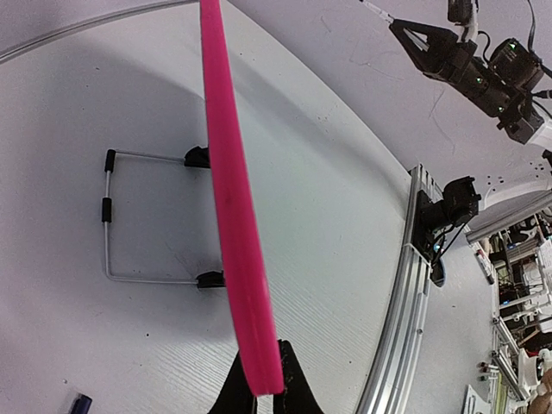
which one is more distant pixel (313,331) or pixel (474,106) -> pixel (474,106)
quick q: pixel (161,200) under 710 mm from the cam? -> yep
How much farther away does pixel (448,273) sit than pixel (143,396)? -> around 397 mm
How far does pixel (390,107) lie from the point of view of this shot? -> around 688 mm
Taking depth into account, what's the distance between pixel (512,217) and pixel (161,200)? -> around 917 mm
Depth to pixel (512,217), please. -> around 665 mm
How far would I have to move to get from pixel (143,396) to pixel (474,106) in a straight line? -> around 836 mm
